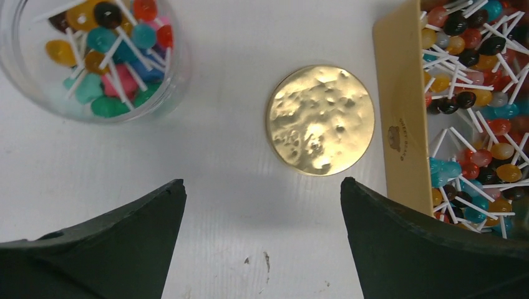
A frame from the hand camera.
left/right shift for the round gold lid: Right: 4 cm
the round gold lid distance along gripper axis: 7 cm
